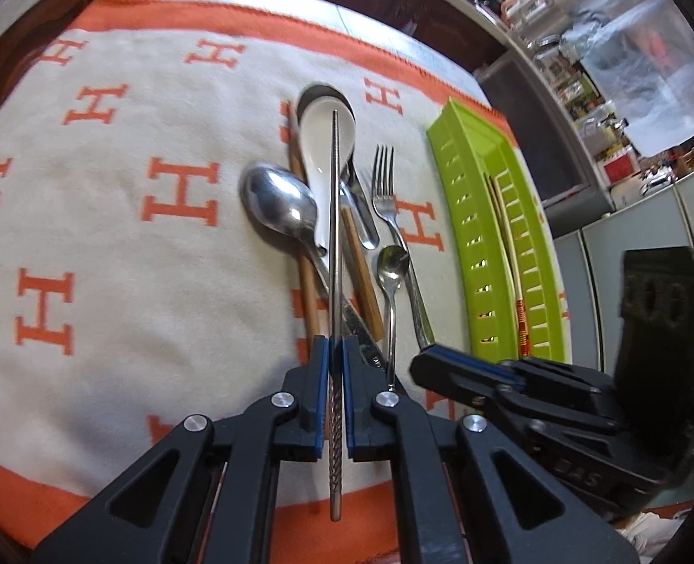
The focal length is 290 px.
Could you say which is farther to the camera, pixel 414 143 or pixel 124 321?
pixel 414 143

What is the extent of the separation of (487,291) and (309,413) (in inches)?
6.84

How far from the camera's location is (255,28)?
0.628ft

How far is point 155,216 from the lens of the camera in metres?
0.126

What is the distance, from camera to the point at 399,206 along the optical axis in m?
0.210

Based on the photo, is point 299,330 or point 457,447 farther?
point 299,330

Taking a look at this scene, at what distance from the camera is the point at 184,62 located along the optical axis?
0.491 feet

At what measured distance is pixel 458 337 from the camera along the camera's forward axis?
8.16 inches

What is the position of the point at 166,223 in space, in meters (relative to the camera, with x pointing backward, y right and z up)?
(-0.129, -0.097, 0.030)

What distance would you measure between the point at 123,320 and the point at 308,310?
100 millimetres

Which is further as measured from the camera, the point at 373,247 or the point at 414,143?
the point at 414,143

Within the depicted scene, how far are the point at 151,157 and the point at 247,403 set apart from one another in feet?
0.496

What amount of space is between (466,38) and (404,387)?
1.047 metres

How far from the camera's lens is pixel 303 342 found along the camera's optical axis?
0.151 meters

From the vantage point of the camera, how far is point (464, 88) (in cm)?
38.0

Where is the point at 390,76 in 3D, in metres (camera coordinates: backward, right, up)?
(-0.262, 0.053, 0.233)

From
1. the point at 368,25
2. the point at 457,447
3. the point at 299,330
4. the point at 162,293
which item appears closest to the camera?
the point at 457,447

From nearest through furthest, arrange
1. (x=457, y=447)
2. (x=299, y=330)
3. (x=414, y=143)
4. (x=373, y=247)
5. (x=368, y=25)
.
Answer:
(x=457, y=447), (x=299, y=330), (x=373, y=247), (x=414, y=143), (x=368, y=25)

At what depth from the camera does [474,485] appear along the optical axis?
1.93 inches

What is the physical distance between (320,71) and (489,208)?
0.194 metres

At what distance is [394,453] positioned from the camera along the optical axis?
2.67 inches

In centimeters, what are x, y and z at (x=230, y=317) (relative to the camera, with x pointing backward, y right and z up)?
(-13.6, -5.9, -1.9)

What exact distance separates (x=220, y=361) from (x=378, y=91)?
10.87 inches
